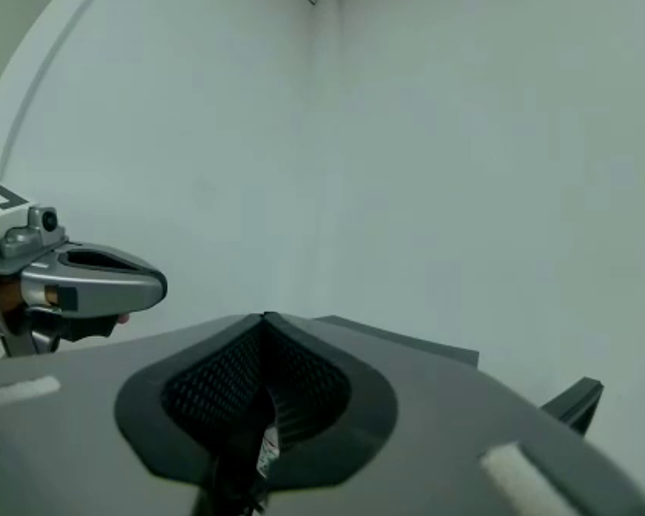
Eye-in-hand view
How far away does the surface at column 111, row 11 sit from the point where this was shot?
23.6 centimetres
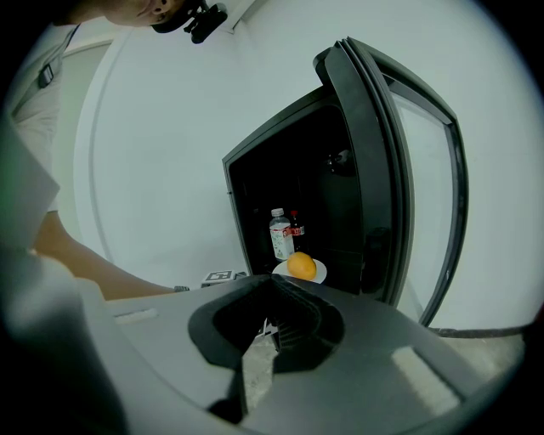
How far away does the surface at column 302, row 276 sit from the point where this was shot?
30.9 centimetres
